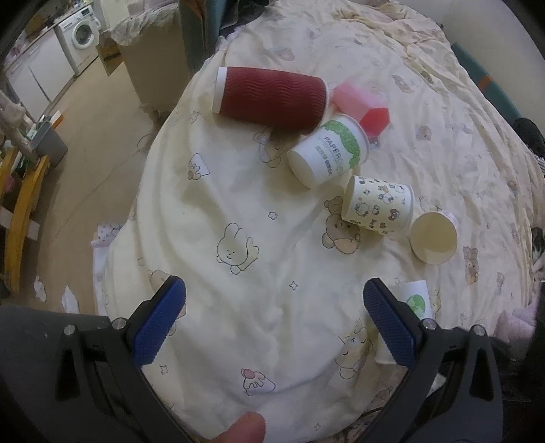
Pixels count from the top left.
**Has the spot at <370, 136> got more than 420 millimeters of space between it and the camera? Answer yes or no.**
no

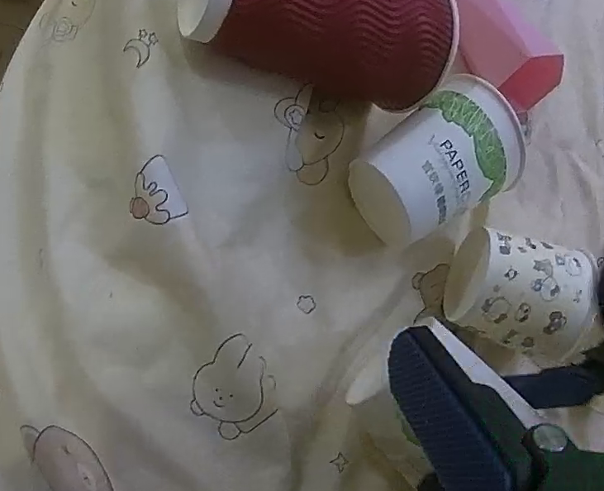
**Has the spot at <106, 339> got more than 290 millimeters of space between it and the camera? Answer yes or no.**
no

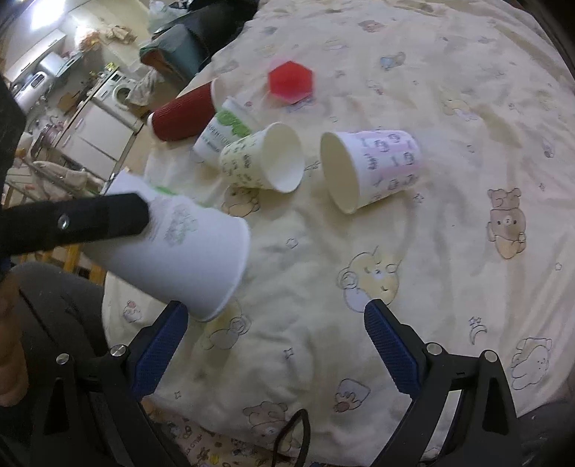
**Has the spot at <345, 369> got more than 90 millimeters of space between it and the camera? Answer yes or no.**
yes

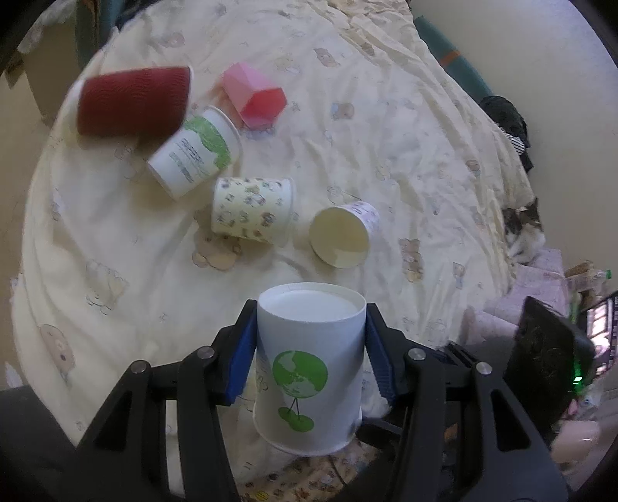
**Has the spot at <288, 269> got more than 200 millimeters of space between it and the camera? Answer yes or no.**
yes

